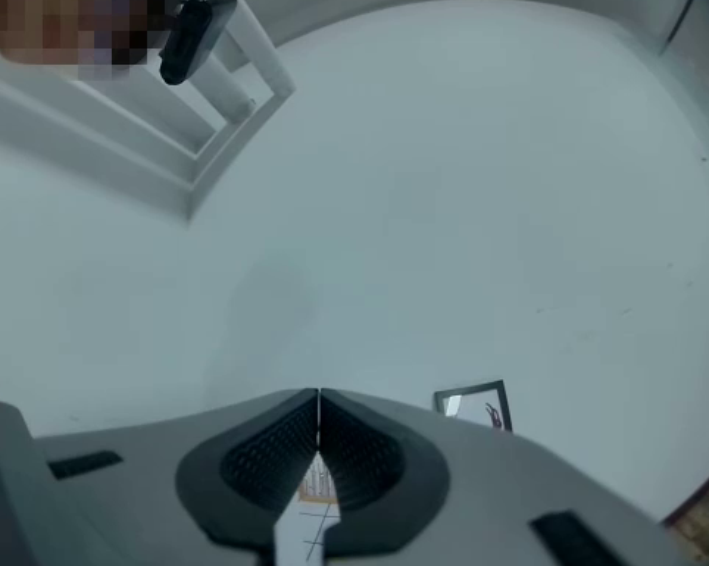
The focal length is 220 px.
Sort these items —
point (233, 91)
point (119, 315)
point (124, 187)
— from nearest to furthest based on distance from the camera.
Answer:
point (119, 315) < point (124, 187) < point (233, 91)

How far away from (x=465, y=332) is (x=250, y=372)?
1.702 ft

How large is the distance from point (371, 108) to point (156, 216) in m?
0.788

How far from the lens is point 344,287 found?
0.505m

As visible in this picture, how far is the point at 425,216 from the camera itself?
494mm

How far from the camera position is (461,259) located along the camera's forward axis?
46.3cm

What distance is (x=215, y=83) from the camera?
1.728ft

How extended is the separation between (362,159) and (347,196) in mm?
118

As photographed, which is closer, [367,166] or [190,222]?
[367,166]

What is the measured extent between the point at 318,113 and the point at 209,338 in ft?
2.619

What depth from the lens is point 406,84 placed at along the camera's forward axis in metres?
0.568

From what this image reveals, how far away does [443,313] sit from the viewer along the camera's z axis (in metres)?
0.454

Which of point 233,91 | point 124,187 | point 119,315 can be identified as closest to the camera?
point 119,315

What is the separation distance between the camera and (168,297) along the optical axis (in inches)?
21.91

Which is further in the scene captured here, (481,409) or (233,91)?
(233,91)

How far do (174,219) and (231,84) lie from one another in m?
0.560

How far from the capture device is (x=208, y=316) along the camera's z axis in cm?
57.6

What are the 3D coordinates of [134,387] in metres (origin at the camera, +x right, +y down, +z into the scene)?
(-0.564, 0.284, 0.383)

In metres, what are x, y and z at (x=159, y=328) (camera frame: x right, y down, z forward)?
(-0.580, 0.143, 0.511)

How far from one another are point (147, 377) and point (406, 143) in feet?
3.128

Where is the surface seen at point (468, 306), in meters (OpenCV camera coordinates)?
(0.236, 0.048, 0.445)

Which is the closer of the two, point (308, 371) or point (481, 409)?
point (481, 409)

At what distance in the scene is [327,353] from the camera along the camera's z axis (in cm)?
48.7
